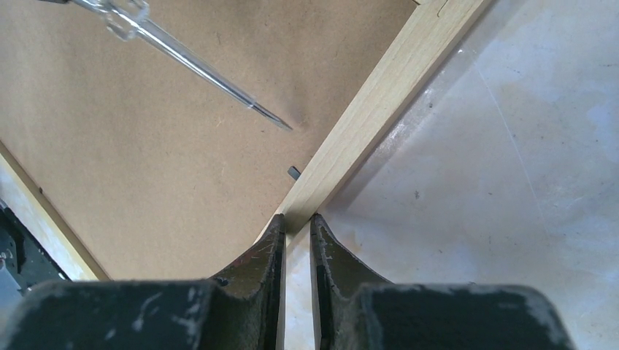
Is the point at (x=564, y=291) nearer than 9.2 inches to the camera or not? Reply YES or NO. YES.
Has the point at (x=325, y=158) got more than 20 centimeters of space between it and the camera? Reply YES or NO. NO.
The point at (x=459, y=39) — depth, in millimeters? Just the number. 103
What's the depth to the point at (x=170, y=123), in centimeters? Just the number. 18
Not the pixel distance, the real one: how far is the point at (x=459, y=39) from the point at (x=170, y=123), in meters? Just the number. 0.15
